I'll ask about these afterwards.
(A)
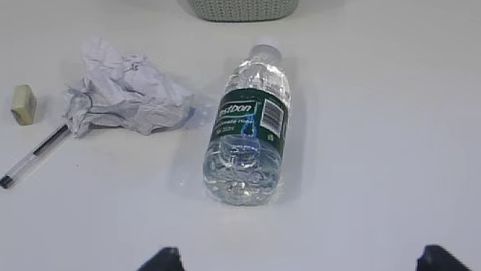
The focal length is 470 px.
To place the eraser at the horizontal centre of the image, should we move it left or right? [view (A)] Right.
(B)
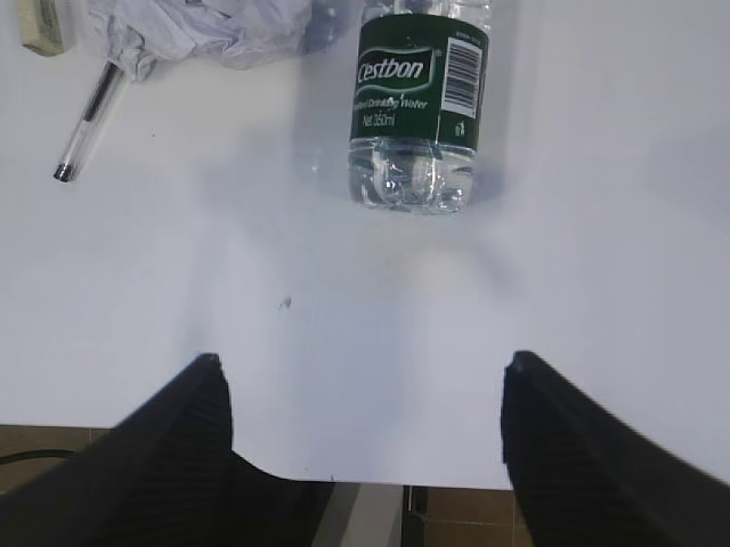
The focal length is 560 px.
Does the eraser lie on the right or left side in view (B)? Left.
